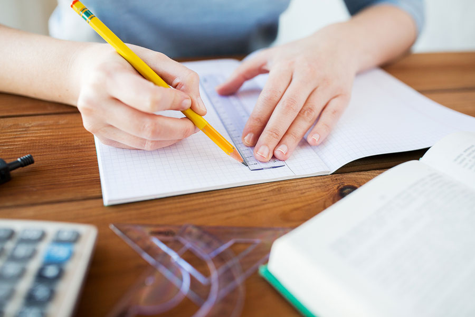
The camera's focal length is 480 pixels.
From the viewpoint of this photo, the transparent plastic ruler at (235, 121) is 14.4in away.
